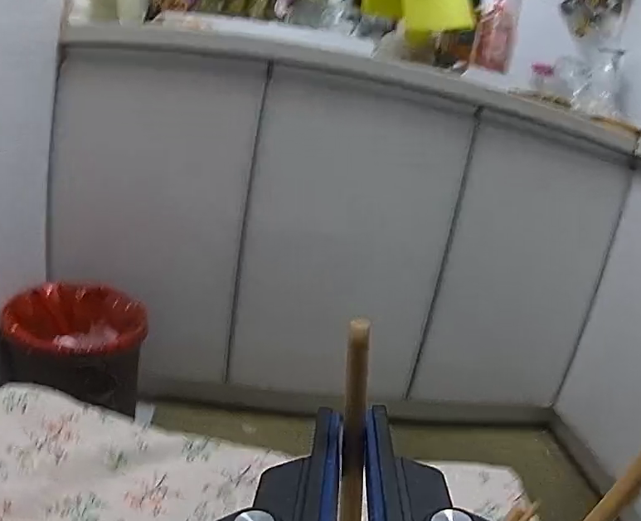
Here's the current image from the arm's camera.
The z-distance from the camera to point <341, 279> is 39 in.
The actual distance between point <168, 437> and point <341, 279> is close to 22 in.
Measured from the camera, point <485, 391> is 44 in away.
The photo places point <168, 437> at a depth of 19 in.
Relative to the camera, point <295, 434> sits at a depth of 40 in.
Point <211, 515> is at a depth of 16 in.
